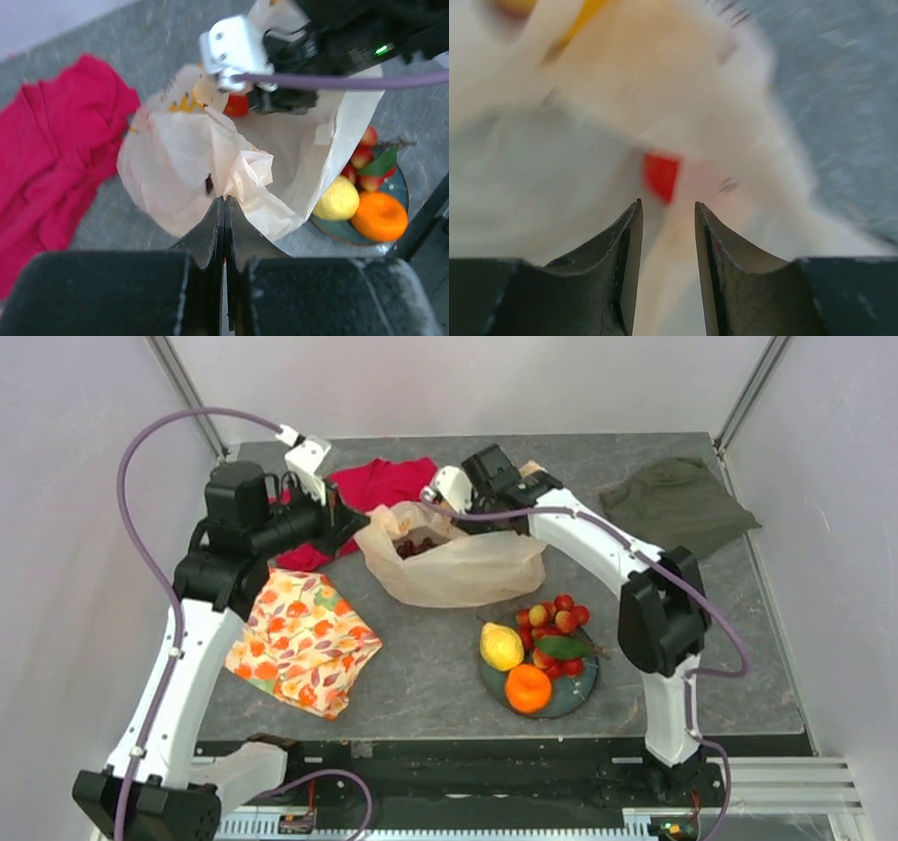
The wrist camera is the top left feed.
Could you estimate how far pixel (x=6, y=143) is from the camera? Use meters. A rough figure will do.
about 0.42 m
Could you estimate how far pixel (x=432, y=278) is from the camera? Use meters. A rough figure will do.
about 0.47 m
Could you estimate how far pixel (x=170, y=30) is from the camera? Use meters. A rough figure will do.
about 0.57 m
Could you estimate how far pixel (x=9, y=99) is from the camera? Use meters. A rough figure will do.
about 0.46 m
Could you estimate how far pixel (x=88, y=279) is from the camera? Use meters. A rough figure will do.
about 0.03 m
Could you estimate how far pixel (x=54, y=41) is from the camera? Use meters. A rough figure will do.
about 0.52 m
